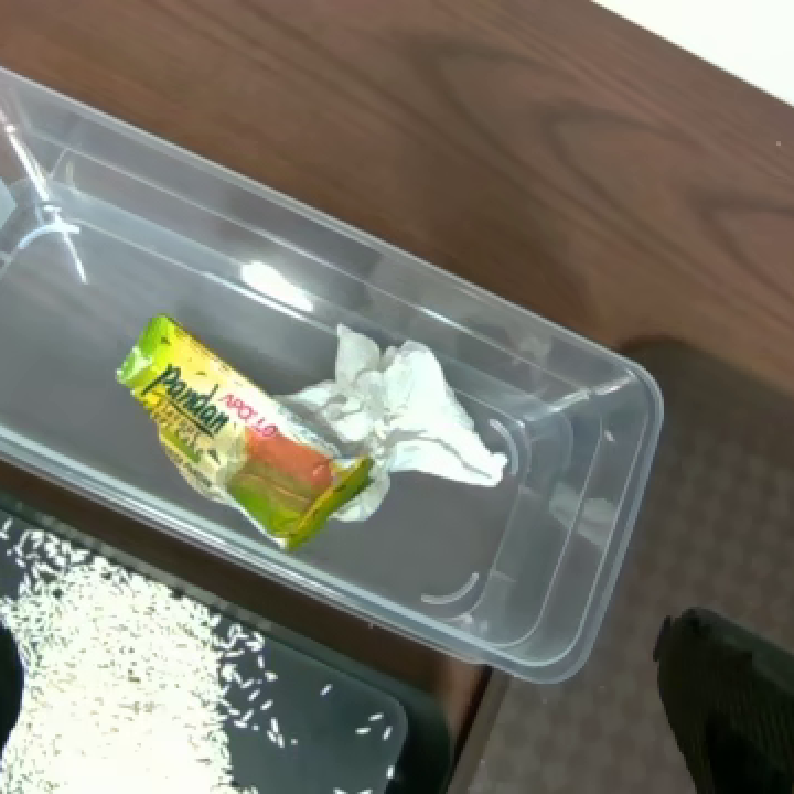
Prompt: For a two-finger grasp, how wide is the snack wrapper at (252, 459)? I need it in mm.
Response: 56 mm

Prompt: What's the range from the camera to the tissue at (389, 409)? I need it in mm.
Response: 339 mm

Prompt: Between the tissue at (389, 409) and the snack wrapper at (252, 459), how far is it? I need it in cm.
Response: 6.8 cm

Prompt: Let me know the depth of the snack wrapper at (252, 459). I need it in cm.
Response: 33.5 cm

